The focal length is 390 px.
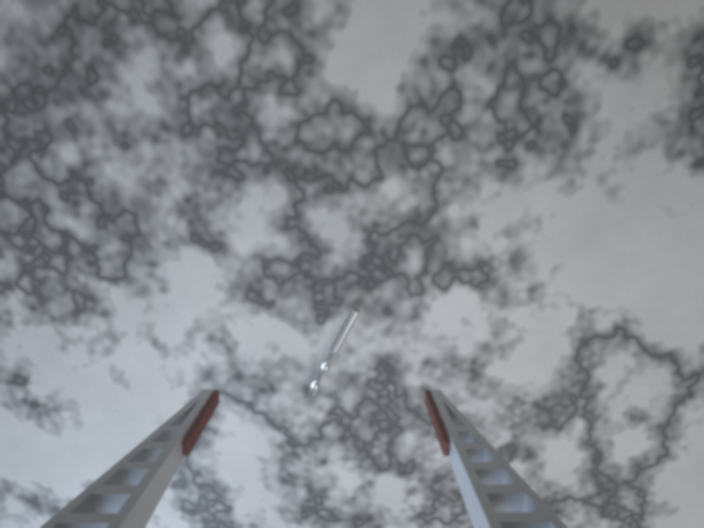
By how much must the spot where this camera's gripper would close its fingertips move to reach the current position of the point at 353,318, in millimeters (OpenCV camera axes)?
(14, -31, 34)

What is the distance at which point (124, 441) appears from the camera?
9.30 inches

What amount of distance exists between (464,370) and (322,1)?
204 millimetres

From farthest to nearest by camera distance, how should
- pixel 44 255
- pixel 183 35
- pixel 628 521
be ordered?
pixel 628 521, pixel 44 255, pixel 183 35

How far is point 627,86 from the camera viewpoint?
0.612 feet

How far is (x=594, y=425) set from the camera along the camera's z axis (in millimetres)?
232

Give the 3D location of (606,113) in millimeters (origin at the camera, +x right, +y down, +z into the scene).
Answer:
(125, -74, 190)

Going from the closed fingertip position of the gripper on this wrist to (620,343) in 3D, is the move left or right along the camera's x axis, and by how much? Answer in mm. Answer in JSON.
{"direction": "right", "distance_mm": 166}

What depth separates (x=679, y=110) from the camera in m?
0.19

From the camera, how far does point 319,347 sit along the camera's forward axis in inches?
8.68

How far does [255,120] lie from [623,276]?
0.21 meters

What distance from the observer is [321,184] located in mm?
198

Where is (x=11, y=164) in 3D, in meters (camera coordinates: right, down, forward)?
(-0.174, -0.051, 0.197)

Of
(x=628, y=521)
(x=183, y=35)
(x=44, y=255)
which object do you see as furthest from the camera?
(x=628, y=521)

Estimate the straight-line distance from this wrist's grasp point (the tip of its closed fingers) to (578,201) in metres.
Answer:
0.16

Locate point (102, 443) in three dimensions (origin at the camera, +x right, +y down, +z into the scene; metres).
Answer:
(-0.153, 0.111, 0.237)

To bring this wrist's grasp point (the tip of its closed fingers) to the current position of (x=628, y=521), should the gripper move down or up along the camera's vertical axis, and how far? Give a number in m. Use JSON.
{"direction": "down", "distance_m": 0.106}

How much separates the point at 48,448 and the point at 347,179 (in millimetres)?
245

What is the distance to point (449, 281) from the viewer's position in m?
0.21

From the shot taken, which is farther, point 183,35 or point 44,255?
point 44,255

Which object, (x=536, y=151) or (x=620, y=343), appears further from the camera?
(x=620, y=343)

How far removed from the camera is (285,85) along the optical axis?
18.7 centimetres

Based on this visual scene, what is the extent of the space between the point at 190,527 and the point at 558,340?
10.20 inches

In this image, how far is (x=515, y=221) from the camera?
0.664 ft

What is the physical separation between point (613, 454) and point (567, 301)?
10.7cm

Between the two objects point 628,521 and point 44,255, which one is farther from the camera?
point 628,521

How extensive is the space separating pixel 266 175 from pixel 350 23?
82 mm
